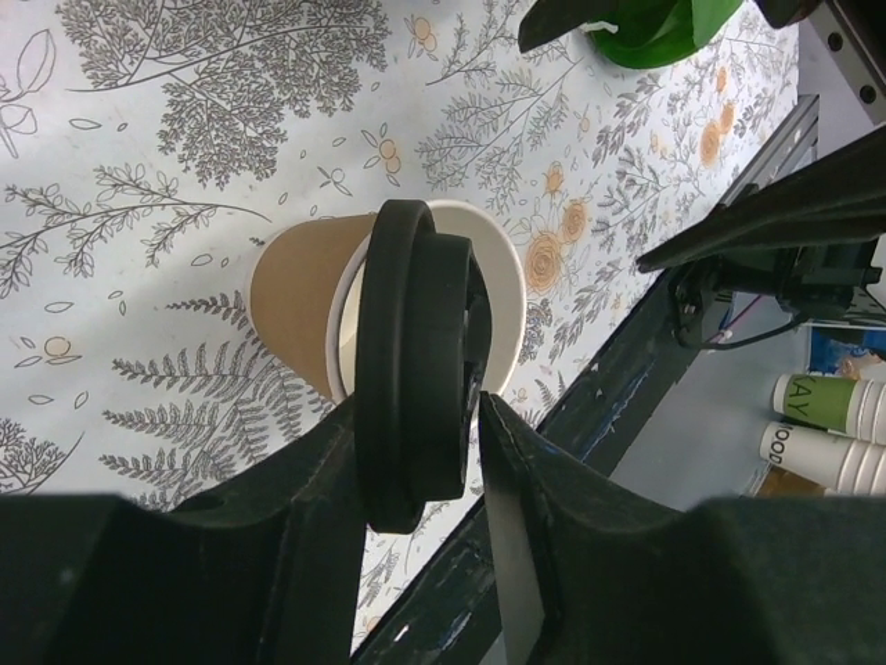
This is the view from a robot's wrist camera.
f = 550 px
Q1. If the gripper always grabs whichever remaining object is closest to the camera, would it grab the lid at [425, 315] later than the takeout coffee cup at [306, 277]? Return JSON.
A1. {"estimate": "no"}

Q2. If someone wrongly assumed the takeout coffee cup and the lid were equally far from the camera, would they overestimate or underestimate how big the takeout coffee cup is compared with the lid? Return JSON.
A2. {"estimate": "underestimate"}

